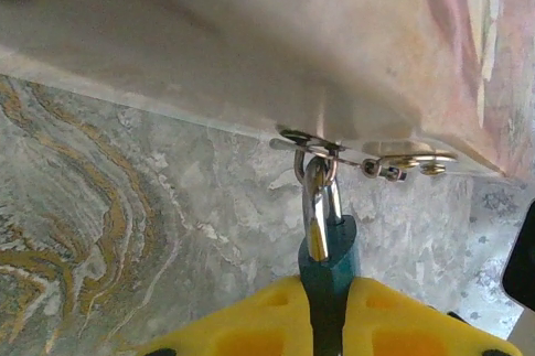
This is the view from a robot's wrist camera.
Input: What two moves in the plane normal to the approach direction would put the TCP in line with the shackle near [317, 191]? Round it.
Output: 0 centimetres left, 2 centimetres up.
Input: Looking at this photo, what's the depth of the shackle near [317, 191]? Round it.
Output: Roughly 9 centimetres.
